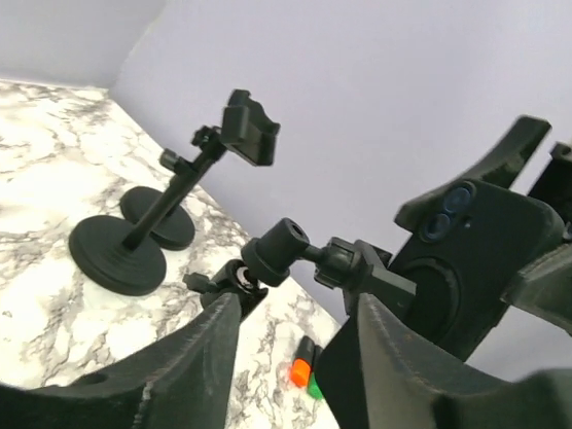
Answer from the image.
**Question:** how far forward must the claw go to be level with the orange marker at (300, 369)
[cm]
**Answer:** 15.7 centimetres

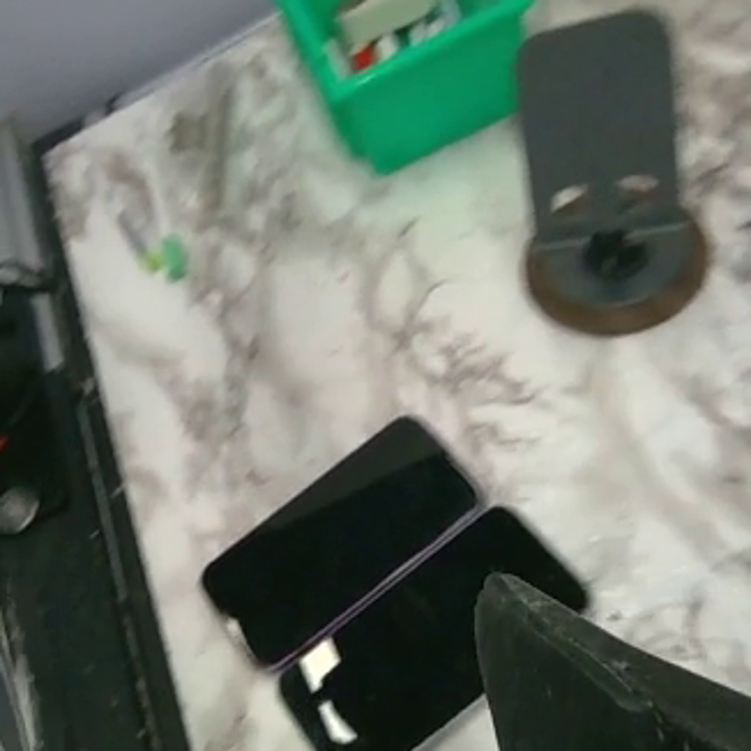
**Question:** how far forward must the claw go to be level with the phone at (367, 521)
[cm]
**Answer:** 19.8 centimetres

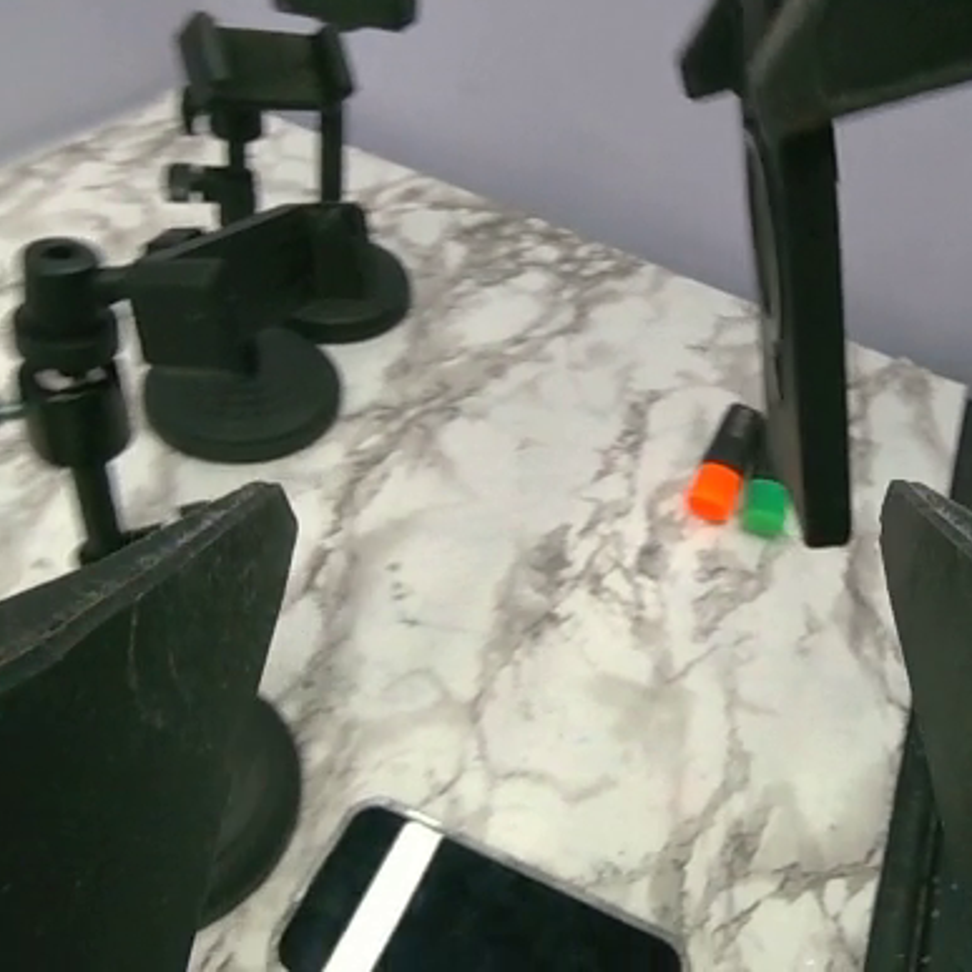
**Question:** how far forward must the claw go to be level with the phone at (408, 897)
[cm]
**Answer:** 0.9 centimetres

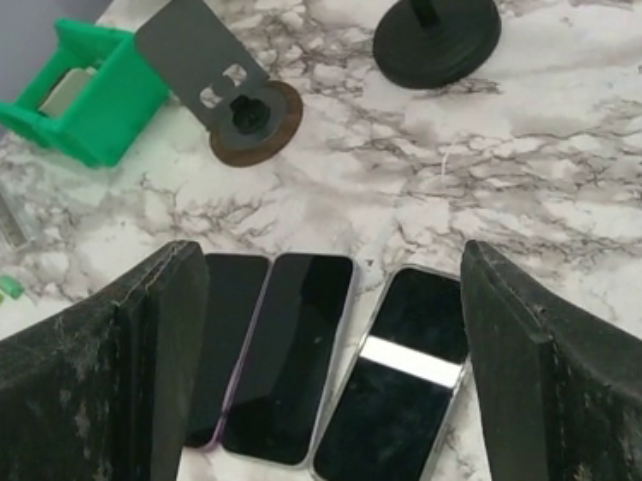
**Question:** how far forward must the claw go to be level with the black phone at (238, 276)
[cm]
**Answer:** 19.1 centimetres

